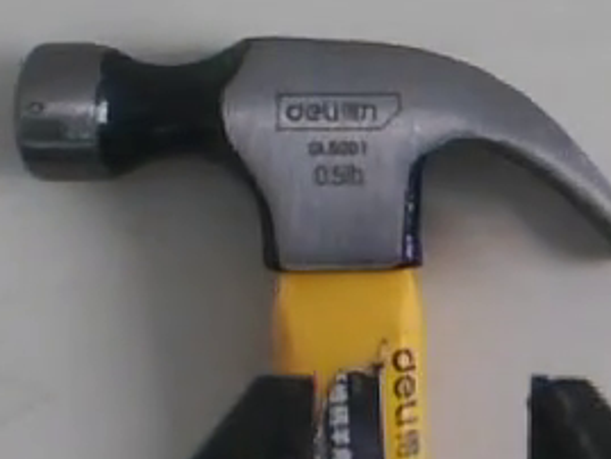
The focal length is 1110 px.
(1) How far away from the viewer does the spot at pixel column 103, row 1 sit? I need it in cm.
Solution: 20.7 centimetres
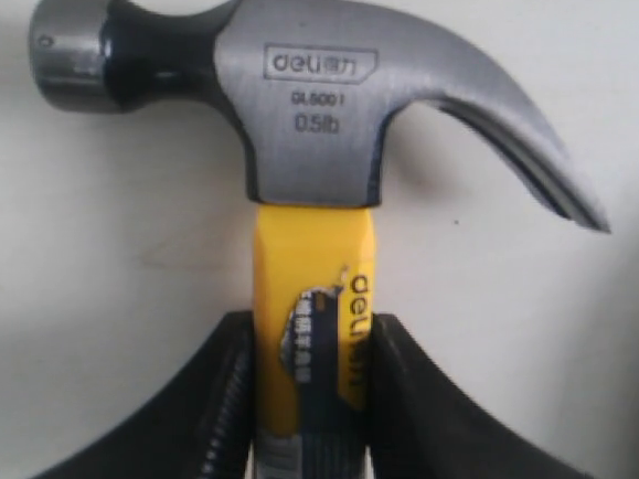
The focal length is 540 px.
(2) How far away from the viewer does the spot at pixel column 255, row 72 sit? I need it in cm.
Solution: 8.7 centimetres
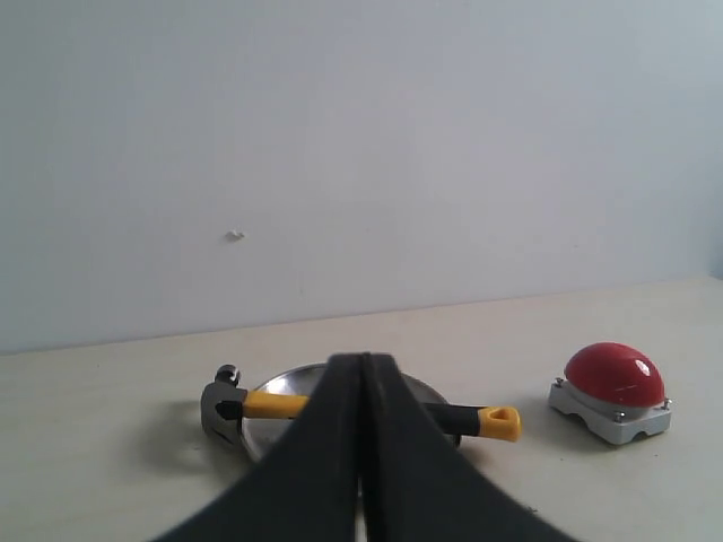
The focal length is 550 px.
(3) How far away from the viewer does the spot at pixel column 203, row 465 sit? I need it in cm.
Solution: 45.7 centimetres
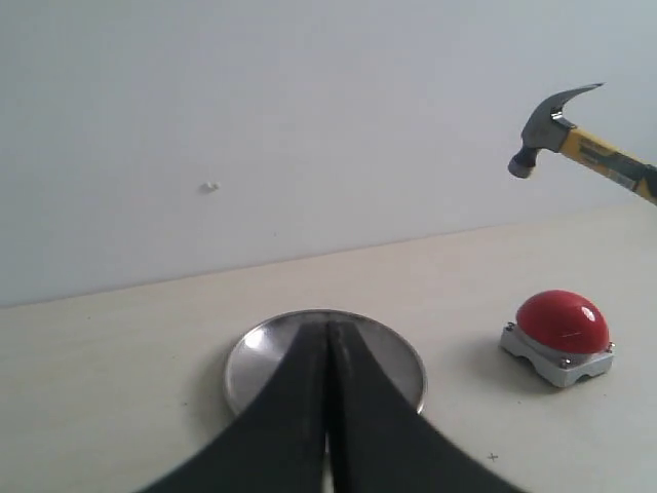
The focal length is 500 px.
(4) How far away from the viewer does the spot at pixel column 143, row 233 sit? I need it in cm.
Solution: 63.5 centimetres
